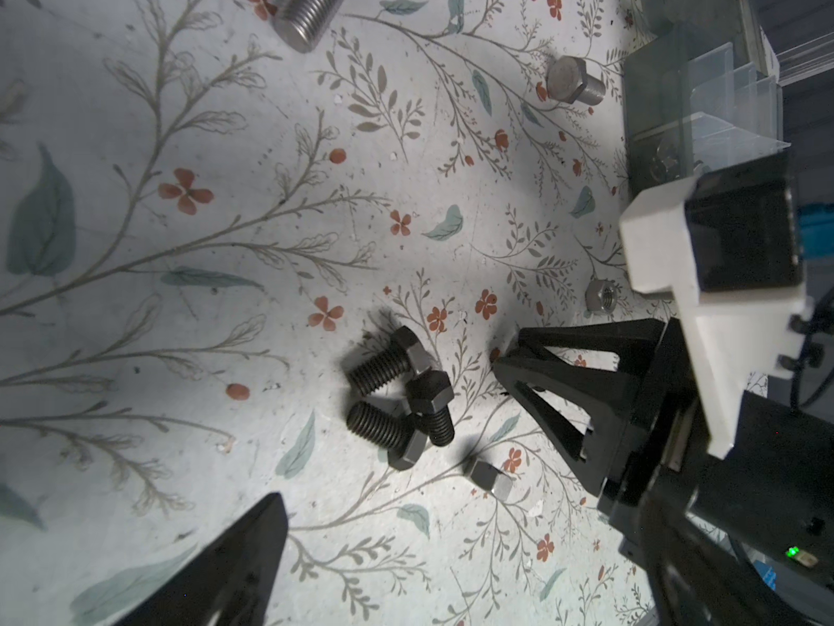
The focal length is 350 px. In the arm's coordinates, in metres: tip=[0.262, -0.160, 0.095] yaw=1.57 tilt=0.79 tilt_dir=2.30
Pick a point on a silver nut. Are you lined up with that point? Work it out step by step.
Silver nut: pixel (483, 473)
Where the gripper would land if lowered vertically: (345, 435)
Error right in the picture ~ 0.069 m
Error up in the picture ~ -0.028 m
Picture right, in the arm's axes = (cos(yaw), sin(yaw)) = (cos(1.57), sin(1.57)) = (0.001, 1.000)
Picture up, in the arm's axes = (-sin(yaw), cos(yaw)) = (-1.000, 0.001)
Move = error right * picture right + error up * picture up = 0.069 * (0.001, 1.000) + (-0.028) * (-1.000, 0.001) = (0.028, 0.069) m
New position = tip + move = (0.262, -0.160) + (0.028, 0.069) = (0.290, -0.091) m
Length of the move = sqrt(0.028**2 + 0.069**2) = 0.074 m
Lined up (within 0.02 m)? 0.074 >= 0.02, so no
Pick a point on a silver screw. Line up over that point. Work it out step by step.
Silver screw: pixel (571, 85)
Where the gripper would land if lowered vertically: (345, 435)
Error right in the picture ~ 0.136 m
Error up in the picture ~ 0.189 m
Picture right, in the arm's axes = (cos(yaw), sin(yaw)) = (cos(1.57), sin(1.57)) = (0.001, 1.000)
Picture up, in the arm's axes = (-sin(yaw), cos(yaw)) = (-1.000, 0.001)
Move = error right * picture right + error up * picture up = 0.136 * (0.001, 1.000) + 0.189 * (-1.000, 0.001) = (-0.189, 0.136) m
New position = tip + move = (0.262, -0.160) + (-0.189, 0.136) = (0.073, -0.024) m
Length of the move = sqrt((-0.189)**2 + 0.136**2) = 0.233 m
Lined up before the move (within 0.02 m)? 0.233 >= 0.02, so no
